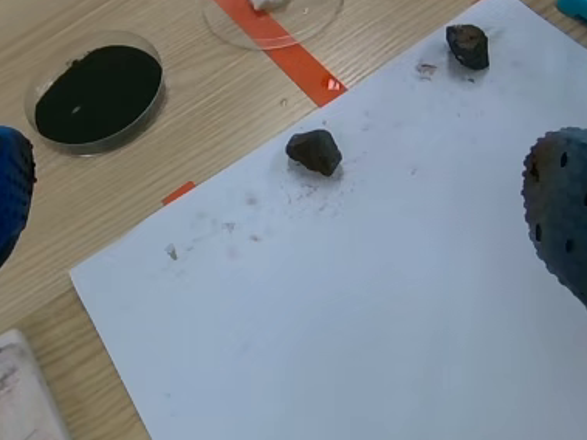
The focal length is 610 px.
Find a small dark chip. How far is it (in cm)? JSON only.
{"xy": [315, 151], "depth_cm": 31.1}
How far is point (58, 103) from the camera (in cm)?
38.2
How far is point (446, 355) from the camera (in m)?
0.260
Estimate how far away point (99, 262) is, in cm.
31.6
